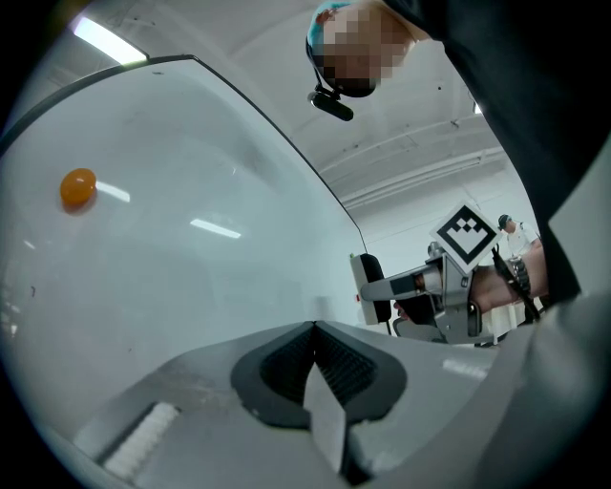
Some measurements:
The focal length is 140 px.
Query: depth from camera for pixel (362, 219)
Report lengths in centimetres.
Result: I'd estimate 251.0 centimetres.
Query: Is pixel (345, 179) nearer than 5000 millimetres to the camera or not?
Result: Yes.
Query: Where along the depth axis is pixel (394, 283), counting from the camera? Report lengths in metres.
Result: Around 0.169 metres.
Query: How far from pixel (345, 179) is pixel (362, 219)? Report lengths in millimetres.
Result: Just about 871 millimetres.
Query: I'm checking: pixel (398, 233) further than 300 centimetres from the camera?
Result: No.
